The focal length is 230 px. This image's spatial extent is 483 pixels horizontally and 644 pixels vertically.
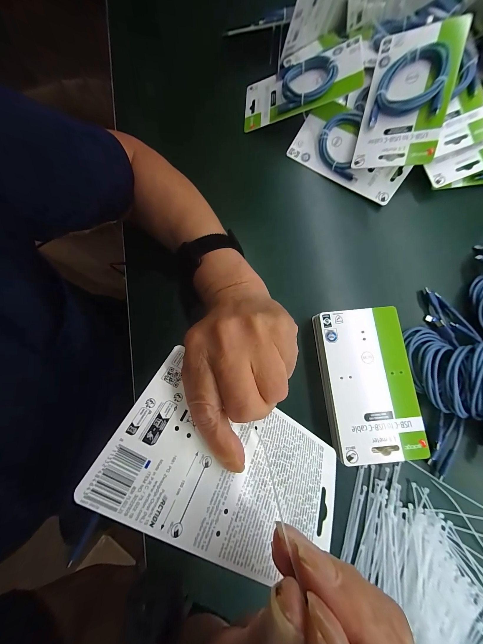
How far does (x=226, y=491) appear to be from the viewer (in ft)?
0.475

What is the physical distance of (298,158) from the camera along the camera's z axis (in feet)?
1.235

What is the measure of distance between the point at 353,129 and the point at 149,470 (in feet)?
1.625

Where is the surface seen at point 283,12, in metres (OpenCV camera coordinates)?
(0.067, -0.489, 0.360)

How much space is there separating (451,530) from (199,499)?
1.077 feet

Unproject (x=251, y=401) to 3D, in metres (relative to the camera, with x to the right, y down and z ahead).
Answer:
(0.006, 0.048, 0.136)

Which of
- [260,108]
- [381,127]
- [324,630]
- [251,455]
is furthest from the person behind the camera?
[260,108]

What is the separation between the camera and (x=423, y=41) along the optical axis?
296mm

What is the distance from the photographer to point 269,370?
148mm

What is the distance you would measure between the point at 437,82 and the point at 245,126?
10.20 inches

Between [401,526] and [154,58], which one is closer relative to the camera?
[401,526]

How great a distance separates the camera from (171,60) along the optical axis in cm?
34.6

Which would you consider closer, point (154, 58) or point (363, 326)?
point (363, 326)

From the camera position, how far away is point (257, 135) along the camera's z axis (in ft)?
1.273

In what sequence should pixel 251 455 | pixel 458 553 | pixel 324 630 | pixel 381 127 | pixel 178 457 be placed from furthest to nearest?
pixel 381 127 → pixel 458 553 → pixel 251 455 → pixel 178 457 → pixel 324 630

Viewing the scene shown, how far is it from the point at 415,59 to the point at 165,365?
49.7 centimetres

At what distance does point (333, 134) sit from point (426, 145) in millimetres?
130

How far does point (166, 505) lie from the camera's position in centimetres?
12.7

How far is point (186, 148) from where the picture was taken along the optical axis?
578 mm

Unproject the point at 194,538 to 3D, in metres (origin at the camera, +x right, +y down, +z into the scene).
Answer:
(-0.026, 0.122, 0.128)

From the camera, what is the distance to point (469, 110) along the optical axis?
323mm

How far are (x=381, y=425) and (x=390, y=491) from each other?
0.085 metres

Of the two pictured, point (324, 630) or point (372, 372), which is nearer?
point (324, 630)
